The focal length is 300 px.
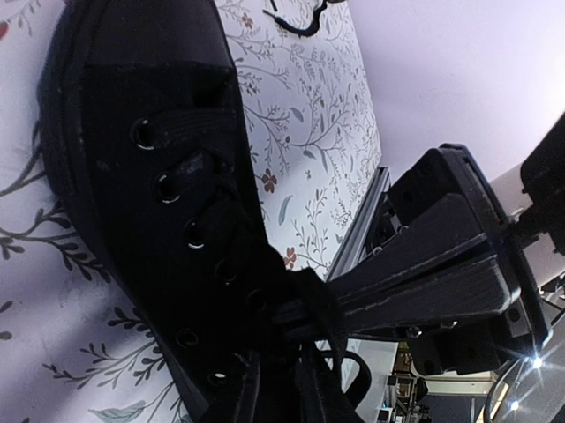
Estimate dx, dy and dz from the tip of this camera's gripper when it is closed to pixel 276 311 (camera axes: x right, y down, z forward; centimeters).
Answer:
(-0.1, -1.7, 0.3)

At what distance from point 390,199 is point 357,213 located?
0.874 ft

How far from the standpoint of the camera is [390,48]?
54.5 centimetres

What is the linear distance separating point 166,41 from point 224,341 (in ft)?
0.31

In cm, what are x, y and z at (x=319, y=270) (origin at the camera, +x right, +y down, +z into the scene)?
(3.7, 6.0, 28.1)

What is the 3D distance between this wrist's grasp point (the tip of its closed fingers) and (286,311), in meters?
0.02

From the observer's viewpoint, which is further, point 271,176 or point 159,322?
point 271,176

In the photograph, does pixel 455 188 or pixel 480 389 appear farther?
pixel 480 389

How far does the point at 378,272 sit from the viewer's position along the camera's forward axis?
91 mm

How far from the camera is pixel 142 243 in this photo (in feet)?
0.26

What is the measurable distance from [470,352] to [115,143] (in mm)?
159

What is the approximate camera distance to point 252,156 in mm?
195

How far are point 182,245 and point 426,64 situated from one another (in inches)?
25.28

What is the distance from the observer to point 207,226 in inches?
3.46

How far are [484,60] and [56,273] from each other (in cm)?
72.0

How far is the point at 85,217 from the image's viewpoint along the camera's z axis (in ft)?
0.25

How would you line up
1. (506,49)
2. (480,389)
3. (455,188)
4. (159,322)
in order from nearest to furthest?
(159,322), (455,188), (506,49), (480,389)

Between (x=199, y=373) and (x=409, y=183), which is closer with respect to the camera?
(x=199, y=373)

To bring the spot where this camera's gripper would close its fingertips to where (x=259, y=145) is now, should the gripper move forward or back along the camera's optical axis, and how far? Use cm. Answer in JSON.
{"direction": "forward", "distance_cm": 10.8}

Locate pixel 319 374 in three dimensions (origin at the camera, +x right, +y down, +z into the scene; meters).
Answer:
(0.011, 0.046, 0.073)

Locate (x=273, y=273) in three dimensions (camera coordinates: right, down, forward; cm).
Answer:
(-0.2, 2.2, 10.0)

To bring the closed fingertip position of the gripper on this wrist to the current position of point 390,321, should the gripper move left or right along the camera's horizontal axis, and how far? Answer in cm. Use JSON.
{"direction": "right", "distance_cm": 3.4}

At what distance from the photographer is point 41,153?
0.08m

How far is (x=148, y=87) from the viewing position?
7.3cm

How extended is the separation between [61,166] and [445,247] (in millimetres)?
123

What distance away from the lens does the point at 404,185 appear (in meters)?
0.14

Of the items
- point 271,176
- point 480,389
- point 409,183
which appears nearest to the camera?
point 409,183
